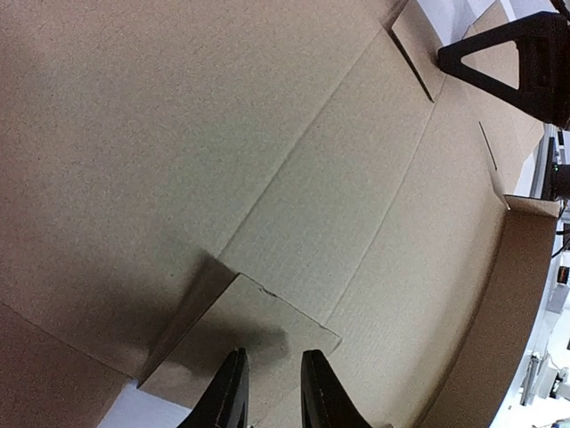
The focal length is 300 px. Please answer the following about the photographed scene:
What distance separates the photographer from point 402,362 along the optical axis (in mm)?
165

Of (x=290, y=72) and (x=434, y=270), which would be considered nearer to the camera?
(x=290, y=72)

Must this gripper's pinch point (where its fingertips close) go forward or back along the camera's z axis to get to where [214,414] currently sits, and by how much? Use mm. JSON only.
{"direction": "back", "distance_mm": 34}

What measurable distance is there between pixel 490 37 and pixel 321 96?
12.5 cm

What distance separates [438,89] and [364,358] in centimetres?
16.6

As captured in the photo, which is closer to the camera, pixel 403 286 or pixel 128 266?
pixel 128 266

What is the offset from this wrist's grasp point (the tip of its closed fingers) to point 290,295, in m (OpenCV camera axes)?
(0.006, -0.019, 0.021)

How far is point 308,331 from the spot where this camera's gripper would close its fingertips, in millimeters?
29

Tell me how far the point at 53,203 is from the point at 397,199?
0.14 m

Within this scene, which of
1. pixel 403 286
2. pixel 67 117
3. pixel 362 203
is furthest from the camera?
pixel 403 286

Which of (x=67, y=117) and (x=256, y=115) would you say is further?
(x=256, y=115)

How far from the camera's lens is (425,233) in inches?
6.37

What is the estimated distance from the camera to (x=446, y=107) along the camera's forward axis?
0.17 m

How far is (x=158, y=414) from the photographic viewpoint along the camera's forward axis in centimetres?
8.8

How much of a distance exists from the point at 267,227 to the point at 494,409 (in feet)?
0.83

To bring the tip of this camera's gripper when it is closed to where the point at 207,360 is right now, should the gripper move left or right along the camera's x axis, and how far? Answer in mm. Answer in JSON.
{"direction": "left", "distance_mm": 24}

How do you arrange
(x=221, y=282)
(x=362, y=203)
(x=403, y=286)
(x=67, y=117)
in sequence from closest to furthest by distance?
(x=67, y=117), (x=221, y=282), (x=362, y=203), (x=403, y=286)

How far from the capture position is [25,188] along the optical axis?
0.213ft

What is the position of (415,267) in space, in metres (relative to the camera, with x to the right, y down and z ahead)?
(0.080, 0.034, 0.160)

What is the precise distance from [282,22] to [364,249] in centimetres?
10.3

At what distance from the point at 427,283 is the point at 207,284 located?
0.14 metres

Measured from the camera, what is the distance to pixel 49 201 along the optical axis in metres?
0.07

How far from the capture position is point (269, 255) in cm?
10.8

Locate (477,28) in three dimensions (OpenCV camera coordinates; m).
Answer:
(0.193, -0.172, 0.211)

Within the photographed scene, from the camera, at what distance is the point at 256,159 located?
0.10 metres

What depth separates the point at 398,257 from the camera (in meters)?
0.15

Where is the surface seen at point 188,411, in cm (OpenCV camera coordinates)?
(-3.3, 7.7, 9.4)
